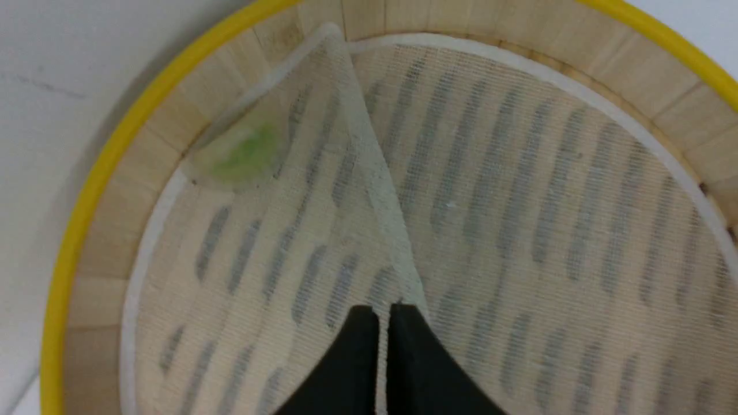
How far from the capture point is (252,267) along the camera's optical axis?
200 millimetres

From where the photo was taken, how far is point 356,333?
0.099m

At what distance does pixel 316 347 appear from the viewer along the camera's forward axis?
193 millimetres

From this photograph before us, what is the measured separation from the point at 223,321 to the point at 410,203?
84 millimetres

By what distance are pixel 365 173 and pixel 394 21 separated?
6.4 cm

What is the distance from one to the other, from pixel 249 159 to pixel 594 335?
0.477 feet

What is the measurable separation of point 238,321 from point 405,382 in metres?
0.125

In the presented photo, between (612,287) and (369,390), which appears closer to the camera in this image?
(369,390)

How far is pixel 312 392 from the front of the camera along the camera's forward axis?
8.0 centimetres

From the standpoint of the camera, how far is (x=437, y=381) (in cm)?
8.3

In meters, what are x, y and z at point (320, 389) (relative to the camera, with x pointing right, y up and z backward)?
(-0.008, -0.027, -0.081)

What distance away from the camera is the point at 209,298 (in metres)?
0.199

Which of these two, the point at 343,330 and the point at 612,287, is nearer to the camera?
the point at 343,330

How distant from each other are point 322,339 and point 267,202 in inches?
2.26

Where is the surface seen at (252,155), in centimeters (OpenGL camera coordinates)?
(-4.7, 2.3, -20.7)

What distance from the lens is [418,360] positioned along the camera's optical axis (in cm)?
8.9

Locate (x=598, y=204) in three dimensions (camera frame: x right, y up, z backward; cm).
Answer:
(8.5, 0.4, -19.6)

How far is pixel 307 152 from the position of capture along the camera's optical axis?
8.18 inches

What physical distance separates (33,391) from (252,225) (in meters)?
0.115

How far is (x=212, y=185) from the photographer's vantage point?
206 millimetres

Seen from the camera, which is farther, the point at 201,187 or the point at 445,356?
the point at 201,187
